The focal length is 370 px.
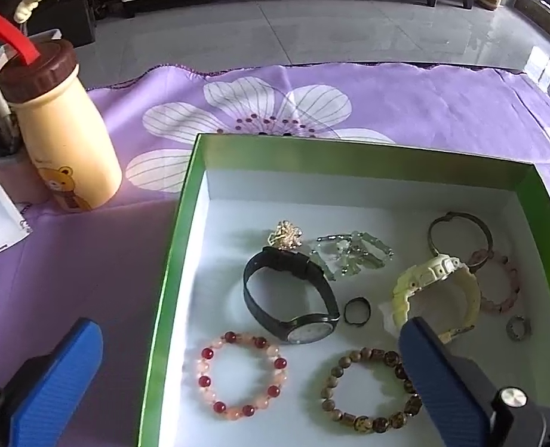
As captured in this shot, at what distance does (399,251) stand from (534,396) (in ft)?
0.561

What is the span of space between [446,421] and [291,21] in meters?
1.658

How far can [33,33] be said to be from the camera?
3.828ft

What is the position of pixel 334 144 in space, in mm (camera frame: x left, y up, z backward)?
(-42, 55, -250)

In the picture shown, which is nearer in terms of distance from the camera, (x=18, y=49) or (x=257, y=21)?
(x=18, y=49)

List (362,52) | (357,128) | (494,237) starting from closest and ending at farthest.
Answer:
(494,237) → (357,128) → (362,52)

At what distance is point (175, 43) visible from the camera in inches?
51.61

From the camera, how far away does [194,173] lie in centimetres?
23.7

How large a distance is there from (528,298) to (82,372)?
0.314 metres

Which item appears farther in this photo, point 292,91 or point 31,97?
point 292,91

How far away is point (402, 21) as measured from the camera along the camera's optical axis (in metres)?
1.552

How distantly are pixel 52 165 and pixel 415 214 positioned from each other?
301 millimetres

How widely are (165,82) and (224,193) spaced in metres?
0.187

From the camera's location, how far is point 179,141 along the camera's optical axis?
345 millimetres

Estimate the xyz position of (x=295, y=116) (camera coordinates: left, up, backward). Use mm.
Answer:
(-23, 113, -375)

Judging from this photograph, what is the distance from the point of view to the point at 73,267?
0.260 m

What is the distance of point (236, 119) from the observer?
367 mm

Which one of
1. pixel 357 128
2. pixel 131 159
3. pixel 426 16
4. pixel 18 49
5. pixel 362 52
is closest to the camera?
pixel 18 49

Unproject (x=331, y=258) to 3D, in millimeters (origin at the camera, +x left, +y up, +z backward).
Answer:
(-43, -26, -277)

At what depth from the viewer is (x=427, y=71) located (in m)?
0.452

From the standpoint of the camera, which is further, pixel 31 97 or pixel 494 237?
pixel 494 237

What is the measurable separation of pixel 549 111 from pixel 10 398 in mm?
652

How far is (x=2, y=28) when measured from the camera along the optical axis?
176 millimetres
